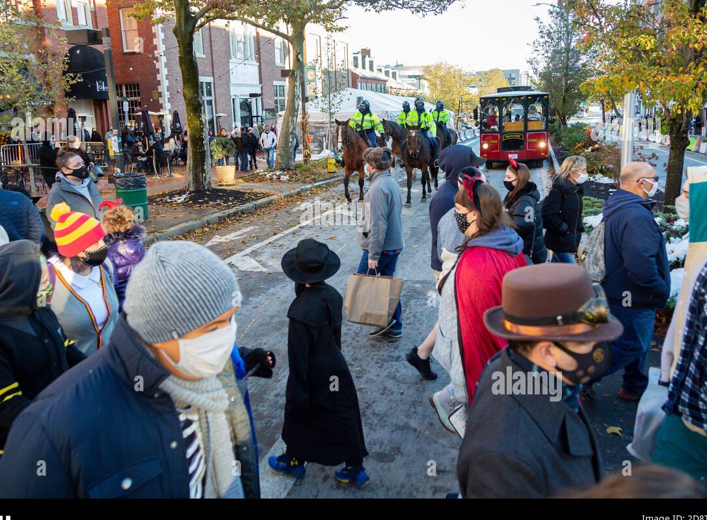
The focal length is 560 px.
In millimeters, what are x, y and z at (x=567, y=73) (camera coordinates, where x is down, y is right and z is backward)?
(-9255, 10621, -27964)

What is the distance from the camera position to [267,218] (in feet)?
44.9

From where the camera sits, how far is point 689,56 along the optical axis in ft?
27.2

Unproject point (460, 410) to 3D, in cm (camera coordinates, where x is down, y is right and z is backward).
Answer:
(95, 67, -357)

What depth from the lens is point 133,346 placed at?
1672mm

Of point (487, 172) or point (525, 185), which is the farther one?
point (487, 172)

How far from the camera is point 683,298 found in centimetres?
297

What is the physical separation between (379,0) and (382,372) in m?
20.0

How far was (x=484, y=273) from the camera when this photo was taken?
11.0ft

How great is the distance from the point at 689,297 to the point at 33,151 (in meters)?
20.4

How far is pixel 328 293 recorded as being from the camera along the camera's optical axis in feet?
12.4

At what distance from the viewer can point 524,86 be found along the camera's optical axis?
2609 centimetres

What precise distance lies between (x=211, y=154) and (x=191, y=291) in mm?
22362

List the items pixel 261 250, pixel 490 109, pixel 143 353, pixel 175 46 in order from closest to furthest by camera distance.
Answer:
1. pixel 143 353
2. pixel 261 250
3. pixel 490 109
4. pixel 175 46

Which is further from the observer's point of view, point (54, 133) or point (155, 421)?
point (54, 133)

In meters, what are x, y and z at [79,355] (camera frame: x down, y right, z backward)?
(0.54, -1.54, -3.12)

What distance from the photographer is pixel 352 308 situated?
5446 mm

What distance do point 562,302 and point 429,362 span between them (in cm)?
345

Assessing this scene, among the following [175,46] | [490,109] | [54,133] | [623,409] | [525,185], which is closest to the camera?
[623,409]

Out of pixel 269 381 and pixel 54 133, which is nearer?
pixel 269 381

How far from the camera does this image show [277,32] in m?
20.5

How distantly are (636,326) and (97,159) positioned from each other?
70.9 ft
